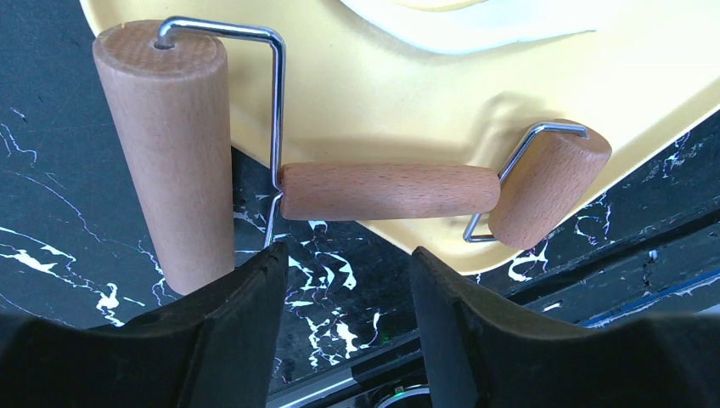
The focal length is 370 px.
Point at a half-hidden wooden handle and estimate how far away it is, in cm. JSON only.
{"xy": [336, 191], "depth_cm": 13.4}
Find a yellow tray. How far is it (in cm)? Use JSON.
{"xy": [388, 102], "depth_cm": 14.7}
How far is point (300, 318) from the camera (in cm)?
23.0
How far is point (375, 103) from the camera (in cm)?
14.7
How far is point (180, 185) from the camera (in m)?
0.107
